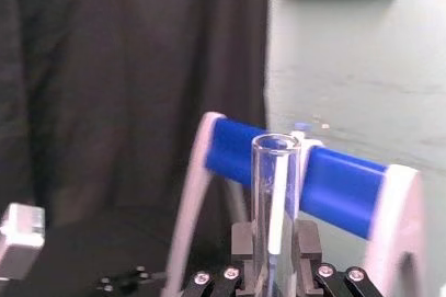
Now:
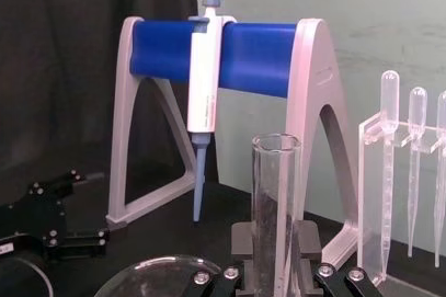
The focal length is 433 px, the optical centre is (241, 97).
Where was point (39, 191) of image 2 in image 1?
[108, 287]
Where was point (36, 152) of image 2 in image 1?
[93, 211]
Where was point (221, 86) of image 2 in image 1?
[298, 207]
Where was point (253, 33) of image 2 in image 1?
[339, 164]
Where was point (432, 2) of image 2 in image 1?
out of view
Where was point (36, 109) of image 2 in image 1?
[101, 169]
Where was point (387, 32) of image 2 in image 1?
out of view
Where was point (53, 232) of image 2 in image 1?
out of view
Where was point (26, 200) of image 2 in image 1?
out of view
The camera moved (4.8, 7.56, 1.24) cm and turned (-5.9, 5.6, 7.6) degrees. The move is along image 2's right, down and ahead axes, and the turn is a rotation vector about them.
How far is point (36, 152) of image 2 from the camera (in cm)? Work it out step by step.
Match in image 1: (93, 211)
Lens distortion: small
With the camera's turn undone = (93, 211) rotated by (5.9, -5.6, -7.6) degrees = (62, 189)
Disparity in y = 189 - 152 = 37 px
Pixels from centre = 189 - 97 = 92 px
Depth = (focal length * move down - pixels from centre * move ahead) / disparity = (433 * 7.56 - 92 * 1.24) / 37 = (3273.48 - 114.08) / 37 = 3159.4 / 37 = 85.4 cm
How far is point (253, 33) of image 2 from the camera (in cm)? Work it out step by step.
Match in image 1: (339, 164)
Lens distortion: small
With the camera's turn undone = (339, 164) rotated by (5.9, -5.6, -7.6) degrees = (300, 108)
Disparity in y = 108 - 33 = 75 px
Pixels from centre = 108 - 97 = 11 px
Depth = (focal length * move down - pixels from centre * move ahead) / disparity = (433 * 7.56 - 11 * 1.24) / 75 = (3273.48 - 13.64) / 75 = 3259.84 / 75 = 43.5 cm
